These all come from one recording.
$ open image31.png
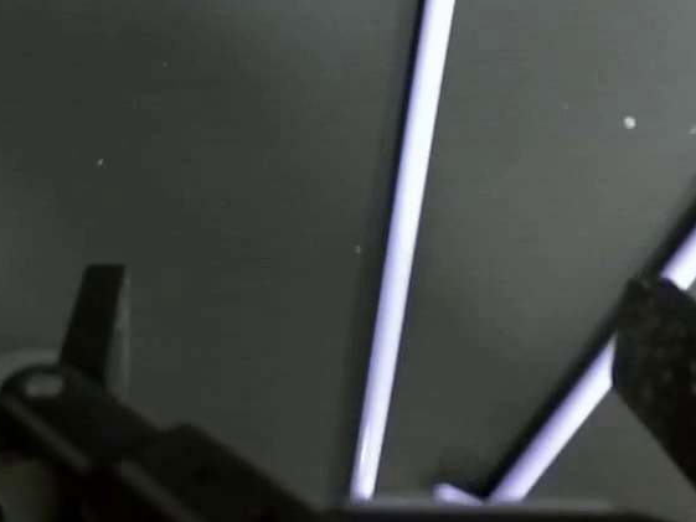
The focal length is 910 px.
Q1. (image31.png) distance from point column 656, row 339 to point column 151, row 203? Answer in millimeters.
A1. 137 mm

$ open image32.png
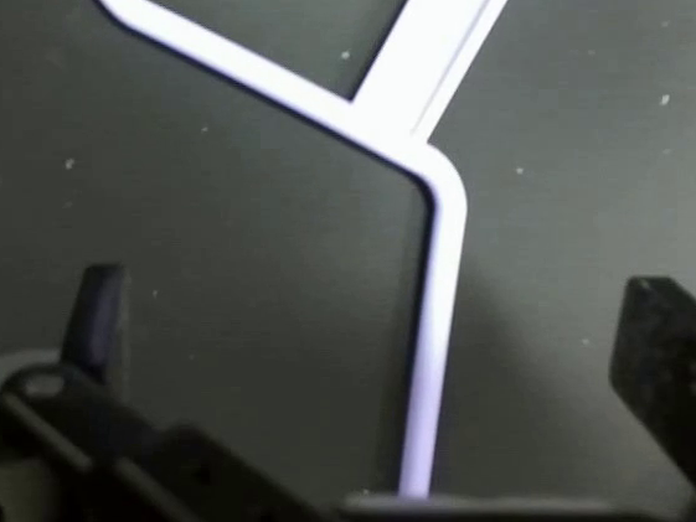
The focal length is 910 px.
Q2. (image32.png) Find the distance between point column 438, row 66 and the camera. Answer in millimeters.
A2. 203 mm

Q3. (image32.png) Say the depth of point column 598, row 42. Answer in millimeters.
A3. 204 mm

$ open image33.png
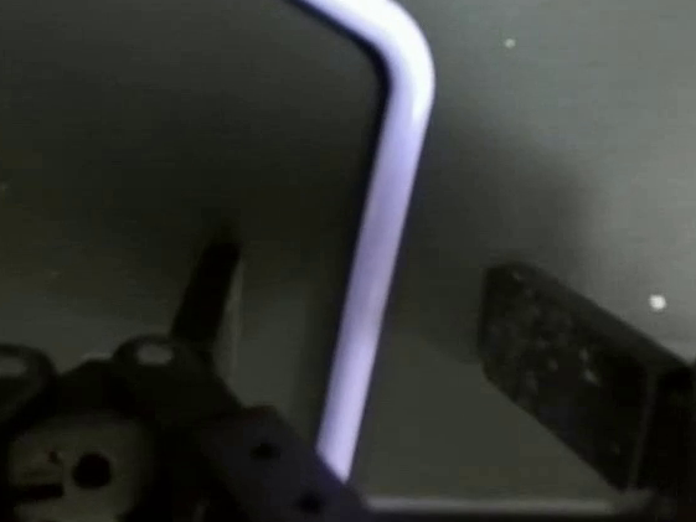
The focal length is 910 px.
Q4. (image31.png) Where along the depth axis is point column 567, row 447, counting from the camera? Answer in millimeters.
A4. 273 mm

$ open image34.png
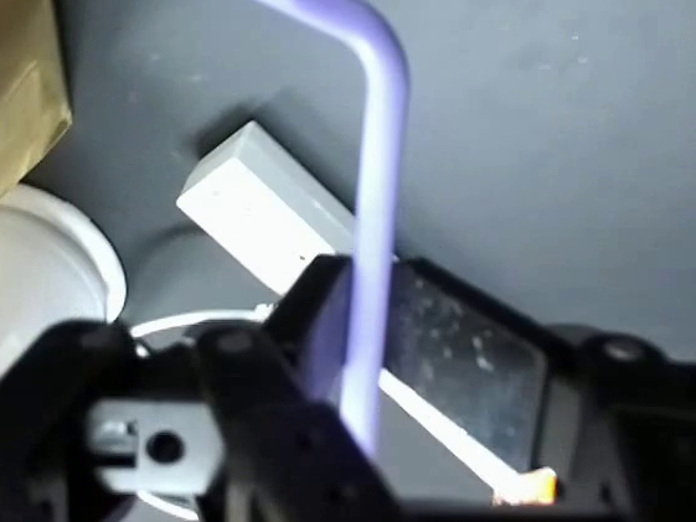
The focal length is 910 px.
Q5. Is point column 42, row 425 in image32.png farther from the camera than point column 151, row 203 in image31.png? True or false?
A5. false

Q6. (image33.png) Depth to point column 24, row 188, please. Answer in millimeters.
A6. 153 mm

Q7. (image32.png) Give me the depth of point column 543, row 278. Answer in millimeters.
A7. 218 mm

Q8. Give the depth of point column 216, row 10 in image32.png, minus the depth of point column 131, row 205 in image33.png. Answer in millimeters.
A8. 44 mm

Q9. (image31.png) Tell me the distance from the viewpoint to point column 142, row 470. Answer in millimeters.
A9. 91 mm

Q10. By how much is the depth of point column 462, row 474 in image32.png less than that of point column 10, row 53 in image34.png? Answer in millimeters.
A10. 151 mm

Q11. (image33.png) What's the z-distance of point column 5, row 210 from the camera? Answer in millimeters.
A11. 155 mm

